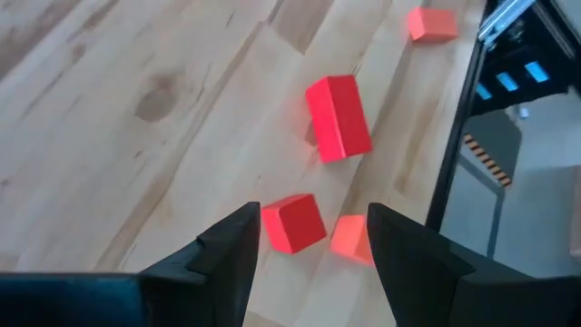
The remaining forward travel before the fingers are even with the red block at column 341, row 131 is 4.4 inches.
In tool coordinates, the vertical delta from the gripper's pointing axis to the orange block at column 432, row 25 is 3.5 inches up.
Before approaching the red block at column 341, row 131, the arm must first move 1.0 inches to the right and 0.2 inches up.
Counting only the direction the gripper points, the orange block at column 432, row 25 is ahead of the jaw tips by 9.6 inches.
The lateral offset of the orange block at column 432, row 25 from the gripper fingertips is 5.4 inches to the right.
